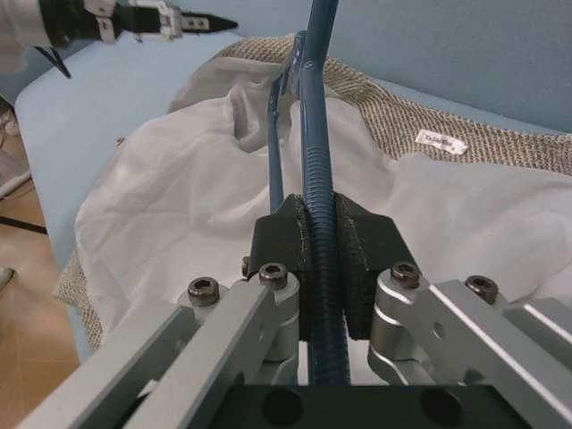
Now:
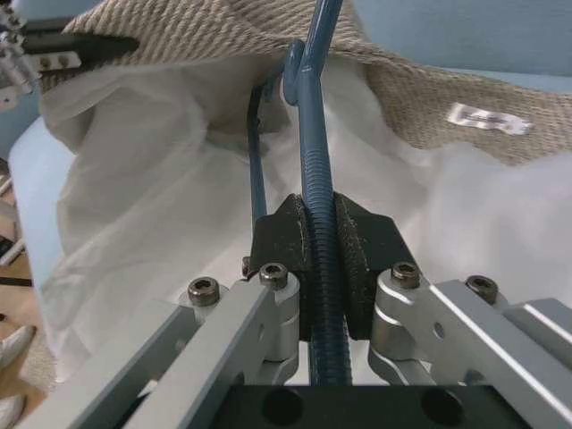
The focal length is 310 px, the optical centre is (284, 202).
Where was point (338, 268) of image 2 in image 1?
on the gripper
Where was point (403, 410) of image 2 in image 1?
on the gripper
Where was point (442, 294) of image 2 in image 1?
on the gripper
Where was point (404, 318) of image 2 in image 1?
on the gripper
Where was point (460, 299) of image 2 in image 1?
on the gripper
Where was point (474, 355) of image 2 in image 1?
on the gripper
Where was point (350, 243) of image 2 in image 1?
on the gripper
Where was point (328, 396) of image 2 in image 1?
on the gripper
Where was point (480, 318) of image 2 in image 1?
on the gripper
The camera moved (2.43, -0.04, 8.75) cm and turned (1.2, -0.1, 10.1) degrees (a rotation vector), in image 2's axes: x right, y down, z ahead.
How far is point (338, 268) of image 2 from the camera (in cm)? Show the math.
In image 1: it moves with the camera, so can't triangulate
Depth ~ 11.7 cm
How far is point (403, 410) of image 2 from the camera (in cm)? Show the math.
In image 1: it moves with the camera, so can't triangulate
Depth ~ 5.2 cm
